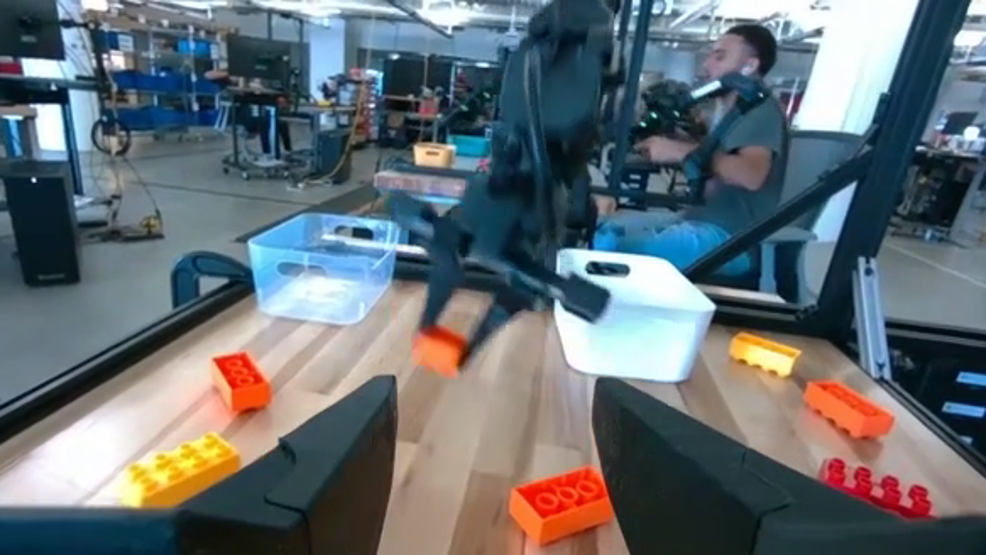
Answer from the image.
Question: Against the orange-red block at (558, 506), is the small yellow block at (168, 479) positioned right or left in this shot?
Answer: left

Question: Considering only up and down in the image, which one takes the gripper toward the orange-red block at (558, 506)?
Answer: down

